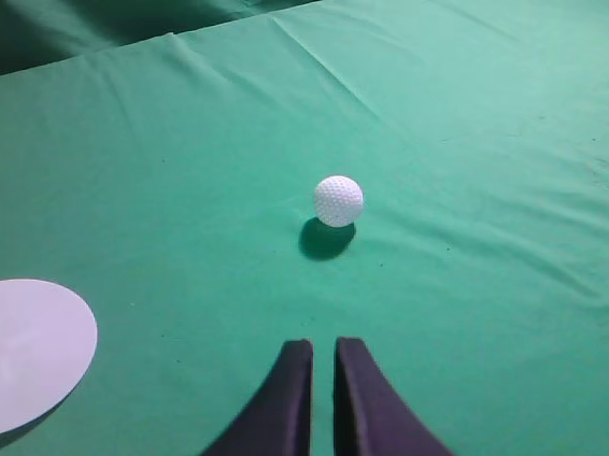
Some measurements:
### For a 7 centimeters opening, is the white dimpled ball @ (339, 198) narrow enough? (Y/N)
Y

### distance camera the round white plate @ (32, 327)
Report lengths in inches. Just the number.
13.9

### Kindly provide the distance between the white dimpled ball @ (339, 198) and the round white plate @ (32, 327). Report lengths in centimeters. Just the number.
22.6

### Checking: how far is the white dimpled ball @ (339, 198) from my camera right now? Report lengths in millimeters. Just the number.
392

